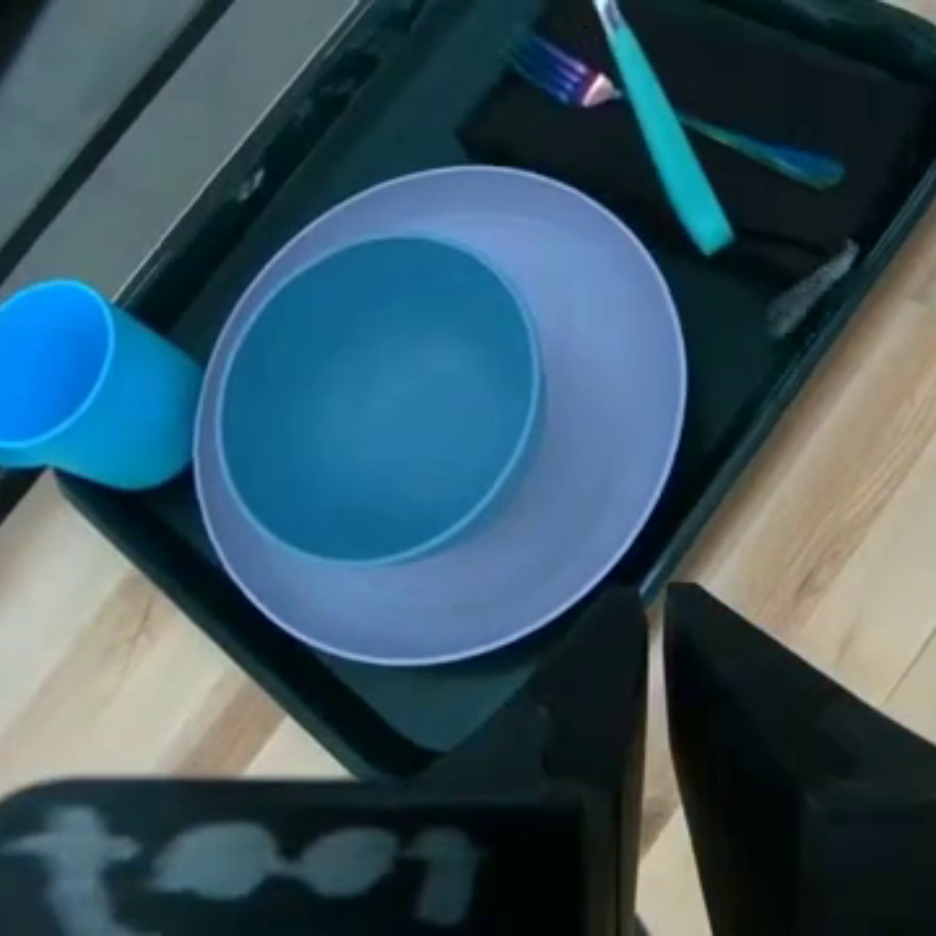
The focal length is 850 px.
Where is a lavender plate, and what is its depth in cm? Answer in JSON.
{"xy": [435, 609], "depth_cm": 39.7}
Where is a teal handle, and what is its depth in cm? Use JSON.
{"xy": [685, 180], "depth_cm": 42.0}
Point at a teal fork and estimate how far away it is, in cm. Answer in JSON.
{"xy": [568, 79], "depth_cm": 47.0}
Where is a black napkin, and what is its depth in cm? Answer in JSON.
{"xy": [747, 79], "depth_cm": 44.1}
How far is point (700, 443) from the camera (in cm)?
39.7
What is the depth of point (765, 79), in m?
0.439
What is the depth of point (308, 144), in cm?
51.0
